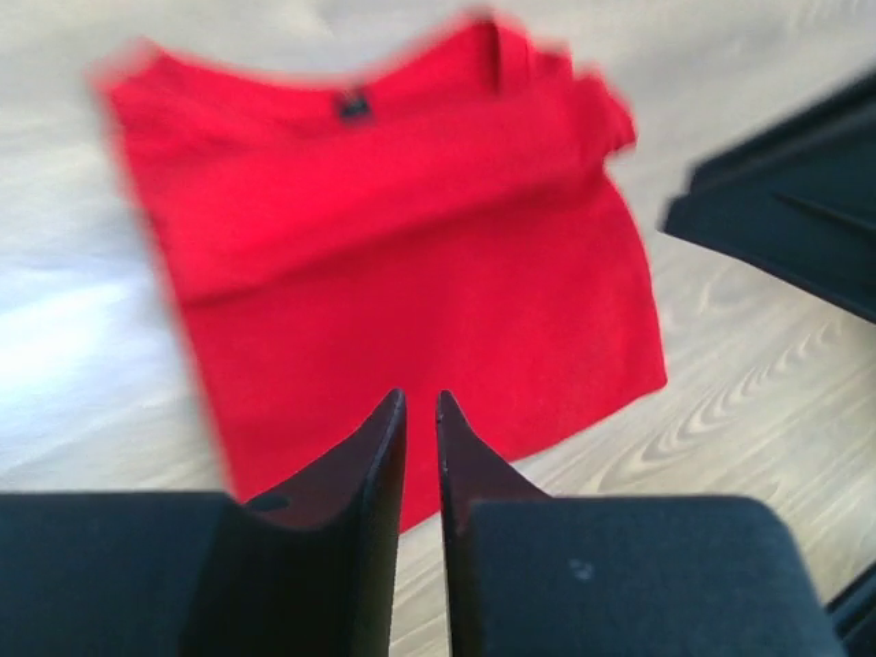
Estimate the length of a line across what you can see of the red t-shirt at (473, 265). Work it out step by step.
Real size ≈ 23.8 cm
Edges: (174, 303), (642, 244)
Apparent size = sqrt((642 - 174)^2 + (303 - 244)^2) = 472 px
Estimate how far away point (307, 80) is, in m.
0.239
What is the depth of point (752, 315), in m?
0.355
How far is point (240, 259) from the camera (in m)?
0.217
